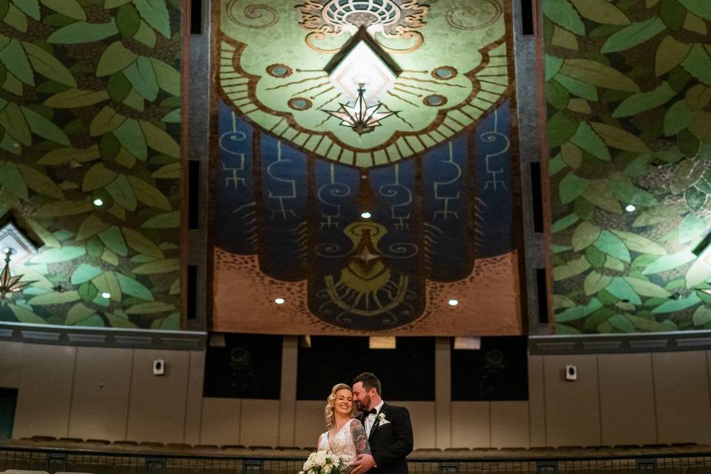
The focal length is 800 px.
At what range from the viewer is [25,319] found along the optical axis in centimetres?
1318

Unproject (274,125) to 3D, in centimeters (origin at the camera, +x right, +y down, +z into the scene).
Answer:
(-111, -152, 1096)

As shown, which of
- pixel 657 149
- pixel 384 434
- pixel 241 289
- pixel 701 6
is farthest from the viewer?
pixel 241 289

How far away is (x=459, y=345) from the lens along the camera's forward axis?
1348 cm

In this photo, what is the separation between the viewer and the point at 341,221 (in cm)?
1202

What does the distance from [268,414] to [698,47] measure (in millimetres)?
8485

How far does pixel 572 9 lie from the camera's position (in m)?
9.22

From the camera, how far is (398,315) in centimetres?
1302

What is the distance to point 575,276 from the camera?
40.5ft

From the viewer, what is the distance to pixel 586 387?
13219 mm

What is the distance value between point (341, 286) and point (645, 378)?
5.19 metres

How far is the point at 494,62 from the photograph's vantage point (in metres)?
10.1

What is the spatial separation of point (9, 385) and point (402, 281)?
6.66 metres

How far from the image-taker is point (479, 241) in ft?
40.0

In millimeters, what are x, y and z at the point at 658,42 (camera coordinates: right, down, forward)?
(3485, -2240, 9266)

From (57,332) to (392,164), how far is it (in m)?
6.39

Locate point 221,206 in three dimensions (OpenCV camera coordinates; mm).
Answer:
(-1962, -449, 11742)

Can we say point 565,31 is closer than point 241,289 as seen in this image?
Yes

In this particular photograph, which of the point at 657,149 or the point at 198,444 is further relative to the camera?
the point at 198,444

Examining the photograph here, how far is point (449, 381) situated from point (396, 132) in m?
4.68

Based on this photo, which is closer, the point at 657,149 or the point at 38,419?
the point at 657,149

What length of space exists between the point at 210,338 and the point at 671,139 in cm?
778

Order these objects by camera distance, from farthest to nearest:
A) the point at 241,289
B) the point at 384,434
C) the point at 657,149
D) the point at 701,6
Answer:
1. the point at 241,289
2. the point at 657,149
3. the point at 701,6
4. the point at 384,434
